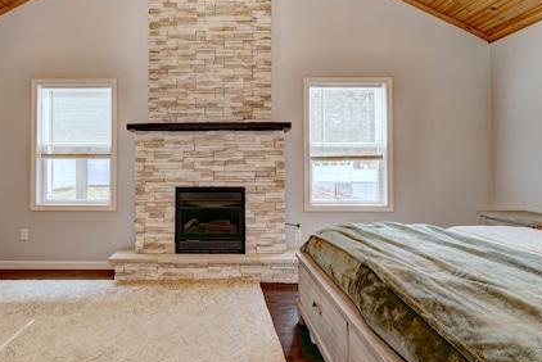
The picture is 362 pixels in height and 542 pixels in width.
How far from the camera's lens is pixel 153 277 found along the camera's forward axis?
3805mm

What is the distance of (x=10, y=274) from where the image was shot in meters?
3.86

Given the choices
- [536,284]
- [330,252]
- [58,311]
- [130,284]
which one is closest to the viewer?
[536,284]

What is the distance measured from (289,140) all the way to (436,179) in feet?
5.68

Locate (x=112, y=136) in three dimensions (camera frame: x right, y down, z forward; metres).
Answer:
(-1.82, -0.51, 4.12)

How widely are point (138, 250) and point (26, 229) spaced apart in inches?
53.8

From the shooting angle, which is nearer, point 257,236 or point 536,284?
point 536,284

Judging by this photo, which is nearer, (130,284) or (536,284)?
(536,284)

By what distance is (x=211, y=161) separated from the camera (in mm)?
4090

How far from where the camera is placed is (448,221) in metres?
4.71

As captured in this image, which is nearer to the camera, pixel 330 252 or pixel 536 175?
pixel 330 252

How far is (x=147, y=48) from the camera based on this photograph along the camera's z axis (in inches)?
162

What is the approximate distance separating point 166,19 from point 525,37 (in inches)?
148

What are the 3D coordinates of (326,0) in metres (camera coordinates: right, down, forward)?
(0.62, -2.08, 4.37)

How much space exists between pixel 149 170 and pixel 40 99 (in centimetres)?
155

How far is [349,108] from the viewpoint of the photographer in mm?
4544

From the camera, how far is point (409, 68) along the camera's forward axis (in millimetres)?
4552

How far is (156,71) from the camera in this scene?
4.07 metres

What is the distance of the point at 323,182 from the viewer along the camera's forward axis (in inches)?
179

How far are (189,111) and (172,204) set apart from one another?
1.06m

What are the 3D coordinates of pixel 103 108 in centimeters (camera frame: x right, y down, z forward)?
(-194, -84, 414)

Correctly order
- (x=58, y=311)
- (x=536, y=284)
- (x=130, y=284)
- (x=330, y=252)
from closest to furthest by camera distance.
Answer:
(x=536, y=284) < (x=330, y=252) < (x=58, y=311) < (x=130, y=284)

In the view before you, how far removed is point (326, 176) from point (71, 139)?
3.00m
